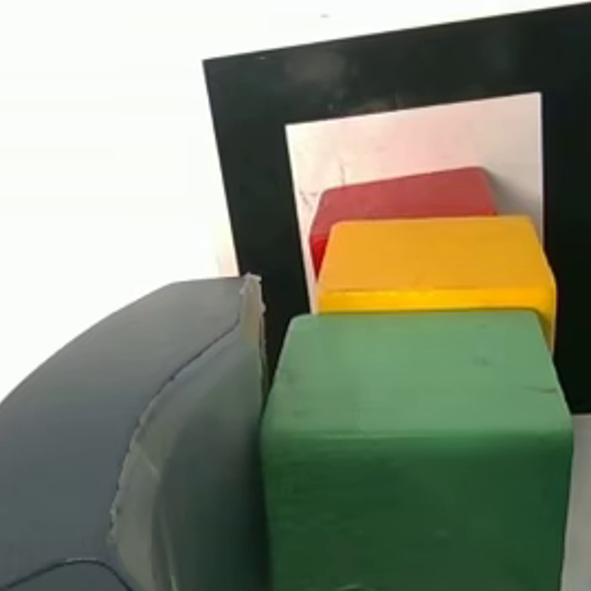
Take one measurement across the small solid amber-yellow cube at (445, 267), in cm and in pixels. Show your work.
Actual span ≈ 4.3 cm
Endpoints: (325, 250), (555, 284)
Span in pixels = √((555 − 325)² + (284 − 250)²) = 232 px
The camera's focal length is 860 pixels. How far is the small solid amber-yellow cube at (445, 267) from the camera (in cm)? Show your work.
Depth = focal length × actual span / span in pixels = 860 × 4.3 / 232 = 15.9 cm
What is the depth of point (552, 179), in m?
0.21
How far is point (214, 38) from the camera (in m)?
0.21
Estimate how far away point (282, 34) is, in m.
0.20
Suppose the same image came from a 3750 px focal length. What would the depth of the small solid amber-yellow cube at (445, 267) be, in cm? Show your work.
Depth = focal length × actual span / span in pixels = 3750 × 4.3 / 232 = 69.5 cm
